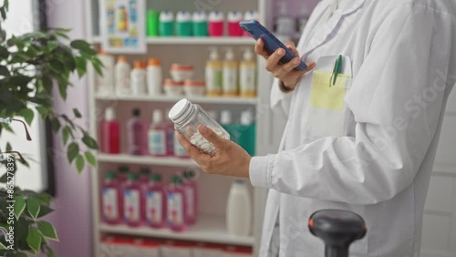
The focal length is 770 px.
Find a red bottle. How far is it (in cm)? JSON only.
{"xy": [110, 133], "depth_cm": 268.4}
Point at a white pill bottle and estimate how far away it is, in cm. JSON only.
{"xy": [191, 123], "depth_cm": 152.0}
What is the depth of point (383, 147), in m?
1.488
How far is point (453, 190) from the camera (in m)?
2.123
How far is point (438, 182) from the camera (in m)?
2.135
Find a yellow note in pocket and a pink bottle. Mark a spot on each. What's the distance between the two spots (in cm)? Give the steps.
Yellow note in pocket: at (328, 92), depth ≈ 162.9 cm
Pink bottle: at (176, 205), depth ≈ 262.9 cm
Offset in the image plane ≈ 51.7 cm
Depth offset = 262.9 - 162.9 = 100.0 cm
Total distance = √(offset in the image plane² + depth offset²) = √(51.7² + 100.0²) = 112.6 cm
